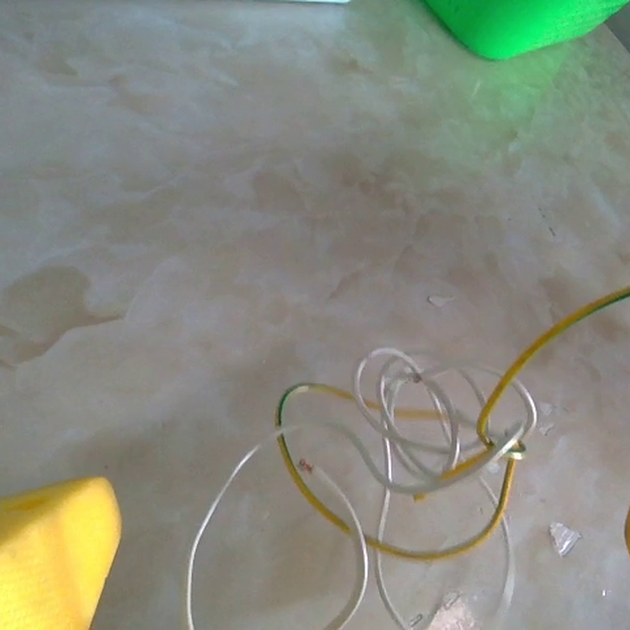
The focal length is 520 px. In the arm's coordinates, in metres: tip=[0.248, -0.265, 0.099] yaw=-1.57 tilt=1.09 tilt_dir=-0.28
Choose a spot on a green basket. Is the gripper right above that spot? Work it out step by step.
Green basket: at (500, 29)
Where the gripper would land: (242, 560)
Error right in the picture: about 0.116 m
Error up in the picture: about 0.325 m
Picture right, in the arm's axes = (cos(yaw), sin(yaw)) = (cos(-1.57), sin(-1.57)) = (0.001, -1.000)
Picture up, in the arm's axes = (-sin(yaw), cos(yaw)) = (1.000, 0.001)
Move = error right * picture right + error up * picture up = 0.116 * (0.001, -1.000) + 0.325 * (1.000, 0.001) = (0.325, -0.116) m
Goal = tip + move = (0.248, -0.265) + (0.325, -0.116) = (0.573, -0.381) m
Distance to move = sqrt(0.325^2 + (-0.116)^2) = 0.345 m
Lined up (within 0.02 m)? 0.345 >= 0.02, so no
